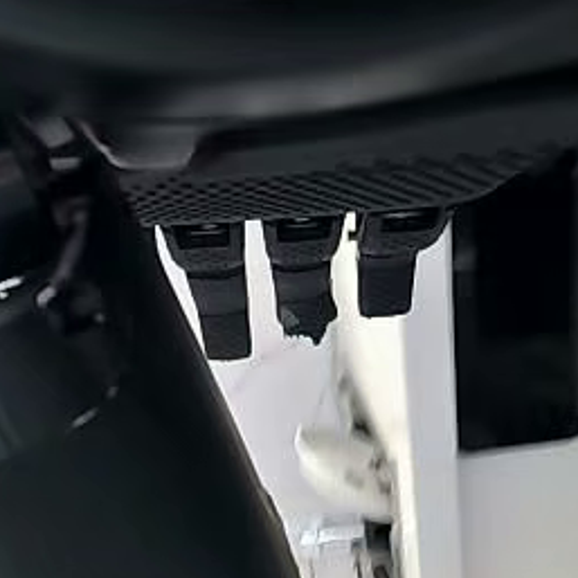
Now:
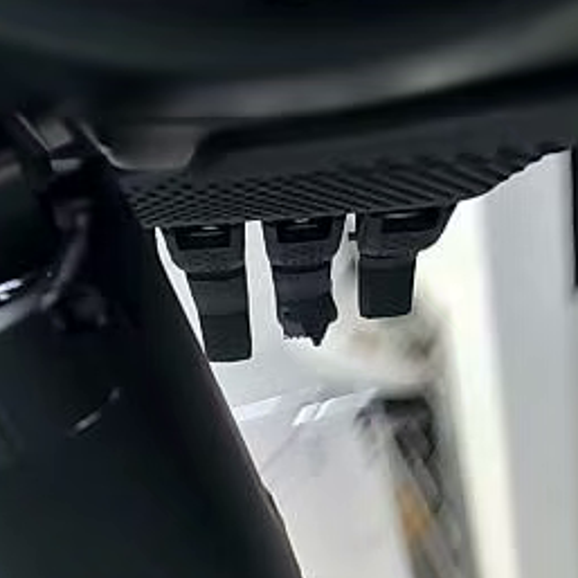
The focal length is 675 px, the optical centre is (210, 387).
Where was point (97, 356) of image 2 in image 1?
on the gripper
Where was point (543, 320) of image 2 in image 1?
[435, 476]
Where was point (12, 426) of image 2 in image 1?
on the gripper
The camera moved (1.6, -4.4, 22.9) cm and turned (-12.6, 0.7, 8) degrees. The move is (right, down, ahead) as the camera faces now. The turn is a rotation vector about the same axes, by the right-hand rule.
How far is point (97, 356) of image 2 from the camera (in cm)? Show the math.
In image 1: it moves with the camera, so can't triangulate
Depth ≈ 6.7 cm
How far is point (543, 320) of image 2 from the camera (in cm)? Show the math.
In image 1: (435, 476)
Lens distortion: small
Without the rotation = (435, 476) rotated by (12.6, -0.7, -8) degrees = (426, 296)
Disparity in x = 426 - 543 = -117 px
Pixels from centre = 426 - 210 = 216 px
Depth = (focal length × move right - pixels from centre × move ahead) / disparity = (675 × 1.6 - 216 × 22.9) / (-117) = (1080 - 4946.4) / (-117) = -3866.4 / (-117) = 33.0 cm
